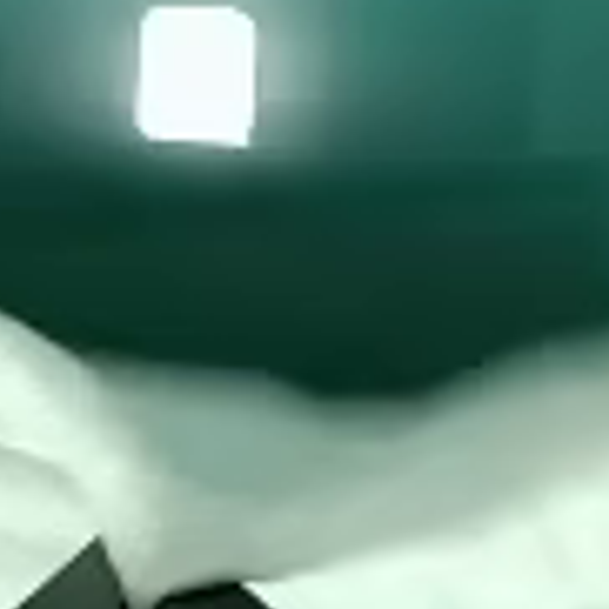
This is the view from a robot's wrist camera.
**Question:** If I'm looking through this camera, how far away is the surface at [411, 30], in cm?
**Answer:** 36.5 cm

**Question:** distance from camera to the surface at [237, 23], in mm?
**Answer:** 365 mm

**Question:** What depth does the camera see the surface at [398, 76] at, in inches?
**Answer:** 14.4 in

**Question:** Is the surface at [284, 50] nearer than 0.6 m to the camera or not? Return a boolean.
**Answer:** True

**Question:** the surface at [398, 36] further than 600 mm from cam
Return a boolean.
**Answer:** False

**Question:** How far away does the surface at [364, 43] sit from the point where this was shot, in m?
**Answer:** 0.366 m

